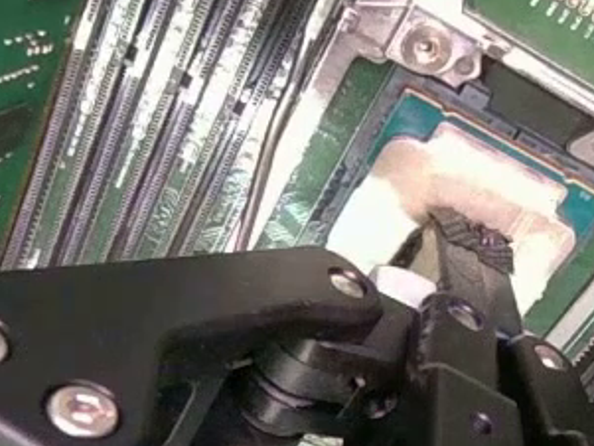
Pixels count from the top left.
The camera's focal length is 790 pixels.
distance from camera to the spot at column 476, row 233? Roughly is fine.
15 centimeters
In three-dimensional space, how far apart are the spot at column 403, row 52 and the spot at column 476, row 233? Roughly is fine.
4 centimeters
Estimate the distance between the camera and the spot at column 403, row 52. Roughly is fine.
14 centimeters
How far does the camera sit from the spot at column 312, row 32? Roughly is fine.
14 centimeters
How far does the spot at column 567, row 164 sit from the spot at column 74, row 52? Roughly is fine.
9 centimeters
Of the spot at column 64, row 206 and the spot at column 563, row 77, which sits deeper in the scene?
the spot at column 64, row 206
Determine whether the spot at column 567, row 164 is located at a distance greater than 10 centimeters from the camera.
yes
